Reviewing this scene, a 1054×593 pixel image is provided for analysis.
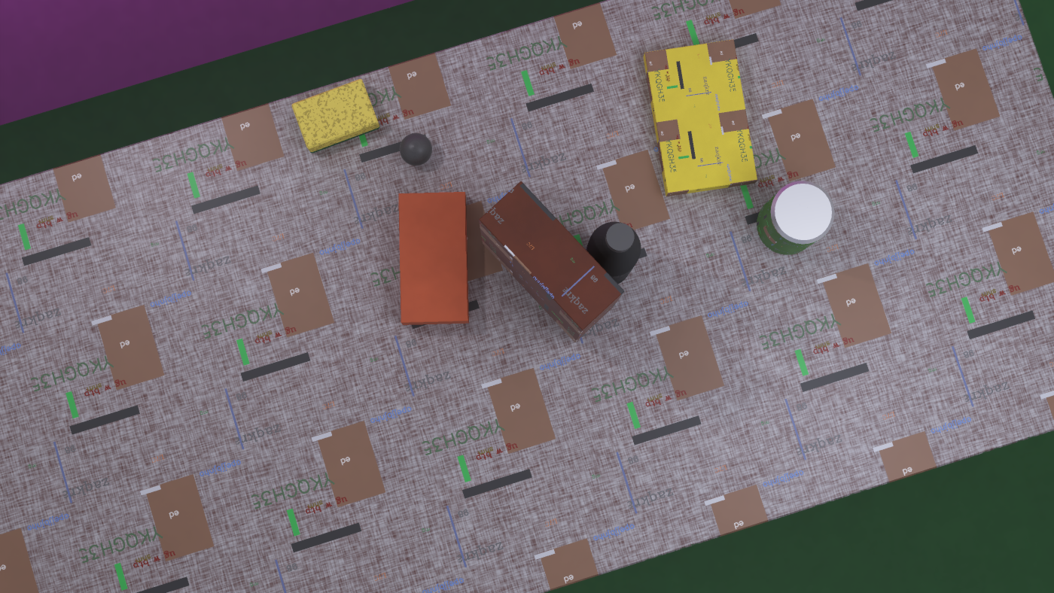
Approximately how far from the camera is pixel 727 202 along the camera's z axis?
184.5cm

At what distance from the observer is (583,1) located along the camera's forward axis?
108.72 inches

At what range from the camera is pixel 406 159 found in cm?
181.7

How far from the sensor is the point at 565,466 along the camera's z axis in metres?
1.812

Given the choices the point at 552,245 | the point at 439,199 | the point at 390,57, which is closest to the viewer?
the point at 552,245

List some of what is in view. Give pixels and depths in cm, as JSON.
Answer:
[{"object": "sponge", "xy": [336, 116], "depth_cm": 181.8}]

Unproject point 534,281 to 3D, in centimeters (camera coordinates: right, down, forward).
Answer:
(0.9, -1.6, 164.9)

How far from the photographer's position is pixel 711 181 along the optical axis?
5.982ft

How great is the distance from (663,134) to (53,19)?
103.7 cm

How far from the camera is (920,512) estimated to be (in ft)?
8.782

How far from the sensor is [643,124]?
185.3 cm

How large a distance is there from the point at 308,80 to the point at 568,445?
3.876 ft

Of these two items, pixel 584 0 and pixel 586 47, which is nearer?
pixel 586 47

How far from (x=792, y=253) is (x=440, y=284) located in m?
0.430

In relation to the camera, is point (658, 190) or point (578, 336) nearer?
point (578, 336)

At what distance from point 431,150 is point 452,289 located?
0.173 meters

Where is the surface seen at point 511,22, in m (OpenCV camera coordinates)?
(-0.028, -0.504, 2.757)

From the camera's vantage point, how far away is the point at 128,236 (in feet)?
6.020
